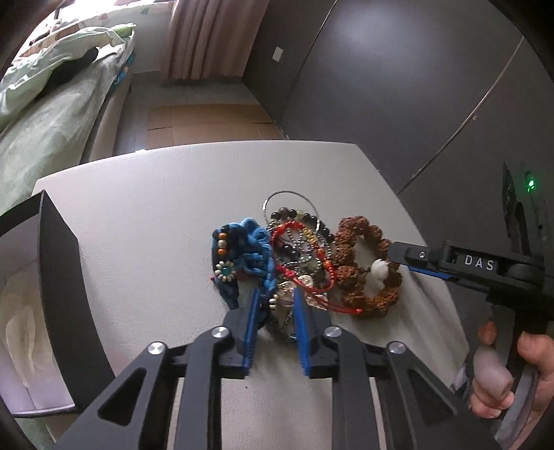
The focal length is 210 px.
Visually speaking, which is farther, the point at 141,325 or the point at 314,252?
the point at 314,252

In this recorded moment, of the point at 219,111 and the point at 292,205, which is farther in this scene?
the point at 219,111

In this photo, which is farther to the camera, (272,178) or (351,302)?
(272,178)

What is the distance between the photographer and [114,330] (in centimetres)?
9.6

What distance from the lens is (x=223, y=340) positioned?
0.229 ft

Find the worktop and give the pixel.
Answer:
[155,207]

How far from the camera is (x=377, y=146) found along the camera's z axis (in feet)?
1.990

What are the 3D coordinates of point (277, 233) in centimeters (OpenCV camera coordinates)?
(0.0, -0.2, 16.1)

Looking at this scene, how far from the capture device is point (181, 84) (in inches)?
42.21

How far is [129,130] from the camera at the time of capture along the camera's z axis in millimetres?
746

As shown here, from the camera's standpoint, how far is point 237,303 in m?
0.132

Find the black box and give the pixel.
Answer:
(58,277)

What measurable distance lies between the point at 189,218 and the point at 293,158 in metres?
0.138

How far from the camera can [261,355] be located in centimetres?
12.3

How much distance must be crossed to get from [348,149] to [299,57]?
890 mm

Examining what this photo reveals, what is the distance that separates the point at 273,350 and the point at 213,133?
1.001m

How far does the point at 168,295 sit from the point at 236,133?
3.259ft

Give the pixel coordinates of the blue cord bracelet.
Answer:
(249, 249)

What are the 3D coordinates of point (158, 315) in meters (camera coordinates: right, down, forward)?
(-0.075, 0.050, 0.113)

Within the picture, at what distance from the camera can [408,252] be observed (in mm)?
155
